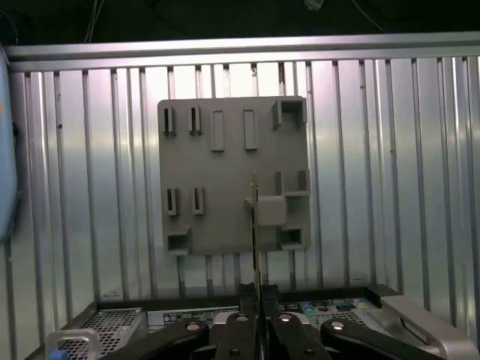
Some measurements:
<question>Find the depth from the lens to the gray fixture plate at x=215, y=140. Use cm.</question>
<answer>About 40.6 cm from the camera.</answer>
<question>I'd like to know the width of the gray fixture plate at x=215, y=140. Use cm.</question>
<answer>I'd estimate 20.1 cm.</answer>
